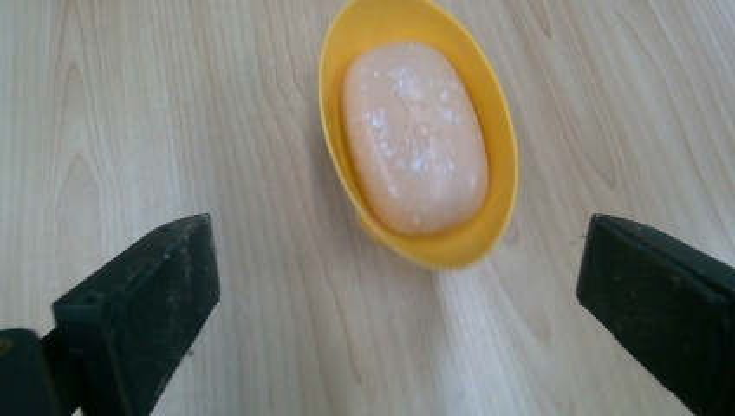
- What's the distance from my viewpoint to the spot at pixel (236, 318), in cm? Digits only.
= 18.6
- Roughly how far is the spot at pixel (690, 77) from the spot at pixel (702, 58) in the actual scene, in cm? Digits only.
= 1.6
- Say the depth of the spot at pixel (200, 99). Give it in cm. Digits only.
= 21.5
